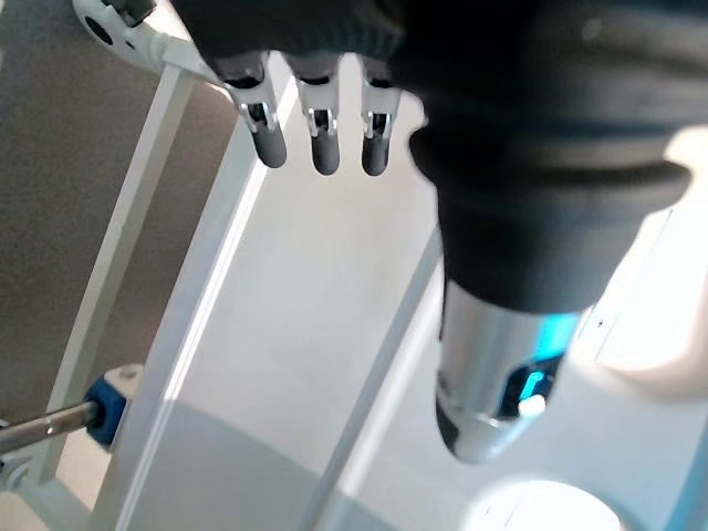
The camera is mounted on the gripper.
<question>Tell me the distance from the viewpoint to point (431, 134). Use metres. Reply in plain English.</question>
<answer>Point (431, 134) is at a depth of 0.061 meters.</answer>
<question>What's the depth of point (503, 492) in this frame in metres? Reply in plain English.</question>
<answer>Seen from the camera, point (503, 492) lies at a depth of 0.154 meters.</answer>
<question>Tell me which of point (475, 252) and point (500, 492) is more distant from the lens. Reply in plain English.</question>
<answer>Between point (500, 492) and point (475, 252), the one that lies farther from the camera is point (500, 492).</answer>
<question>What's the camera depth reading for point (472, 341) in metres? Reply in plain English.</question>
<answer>The depth at point (472, 341) is 0.070 meters.</answer>
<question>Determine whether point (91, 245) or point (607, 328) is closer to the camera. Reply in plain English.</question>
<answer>Checking point (91, 245) against point (607, 328), the one with less depth is point (607, 328).</answer>
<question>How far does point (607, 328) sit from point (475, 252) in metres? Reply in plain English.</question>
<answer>Taking depth into account, point (475, 252) and point (607, 328) are 0.139 meters apart.</answer>
